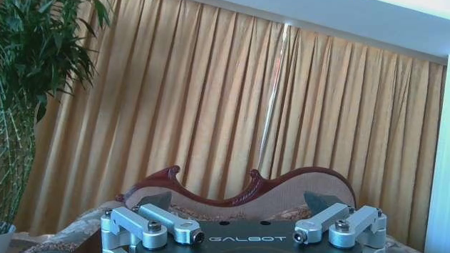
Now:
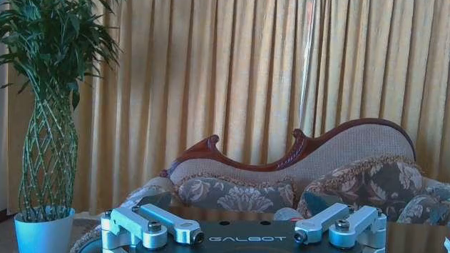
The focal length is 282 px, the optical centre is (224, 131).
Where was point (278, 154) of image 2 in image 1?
[235, 191]
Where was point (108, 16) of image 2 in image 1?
[90, 39]
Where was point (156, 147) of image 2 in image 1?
[115, 171]
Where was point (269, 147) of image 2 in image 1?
[227, 184]
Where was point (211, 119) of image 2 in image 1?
[175, 150]
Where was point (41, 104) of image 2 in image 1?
[3, 112]
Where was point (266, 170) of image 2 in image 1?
[221, 205]
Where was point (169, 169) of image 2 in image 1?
[126, 194]
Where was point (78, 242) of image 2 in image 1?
out of view
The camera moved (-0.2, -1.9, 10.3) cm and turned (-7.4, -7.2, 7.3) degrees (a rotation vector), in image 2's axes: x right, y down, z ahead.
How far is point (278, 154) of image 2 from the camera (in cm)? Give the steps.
In image 1: (235, 191)
Lens distortion: small
Corrected for the turn = (235, 191) rotated by (7.4, 7.2, -7.3) degrees = (276, 150)
Disparity in y = 150 - 154 = -4 px, too small to triangulate
Depth ≈ 239.6 cm
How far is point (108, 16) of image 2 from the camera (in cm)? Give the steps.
In image 1: (90, 39)
Lens distortion: small
Corrected for the turn = (90, 39) rotated by (7.4, 7.2, -7.3) degrees = (113, 19)
Disparity in x = 113 - 108 = 5 px, too small to triangulate
Depth ≈ 234.0 cm
